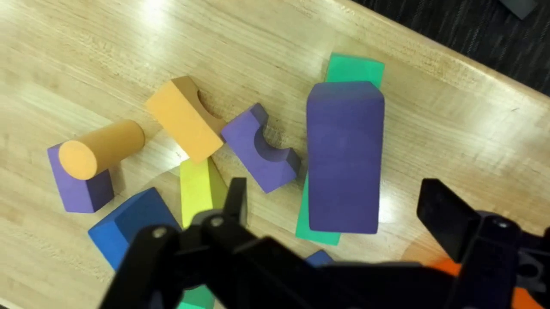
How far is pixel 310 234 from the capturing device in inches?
10.45

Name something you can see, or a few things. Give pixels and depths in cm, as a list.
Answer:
- purple block [346, 159]: 15.6 cm

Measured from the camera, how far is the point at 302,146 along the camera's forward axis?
0.320 meters

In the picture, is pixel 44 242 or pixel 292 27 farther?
pixel 44 242

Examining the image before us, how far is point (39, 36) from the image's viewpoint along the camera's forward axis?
0.331 meters

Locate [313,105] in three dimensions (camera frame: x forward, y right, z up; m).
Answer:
(0.153, 0.018, 0.024)

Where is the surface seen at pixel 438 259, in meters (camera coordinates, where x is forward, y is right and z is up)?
(0.337, 0.174, -0.112)

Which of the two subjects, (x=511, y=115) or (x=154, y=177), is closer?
(x=511, y=115)

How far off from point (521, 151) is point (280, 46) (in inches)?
9.45

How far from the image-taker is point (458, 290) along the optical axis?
0.074m

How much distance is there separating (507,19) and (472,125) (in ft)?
3.617

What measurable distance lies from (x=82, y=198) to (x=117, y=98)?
11.6 cm

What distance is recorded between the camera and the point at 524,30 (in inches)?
42.85

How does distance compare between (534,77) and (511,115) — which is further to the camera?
(534,77)

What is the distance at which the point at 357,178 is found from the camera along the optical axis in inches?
6.24

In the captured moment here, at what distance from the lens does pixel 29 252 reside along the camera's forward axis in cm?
44.8

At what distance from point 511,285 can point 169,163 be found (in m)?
0.329

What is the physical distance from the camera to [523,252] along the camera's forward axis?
0.109 m
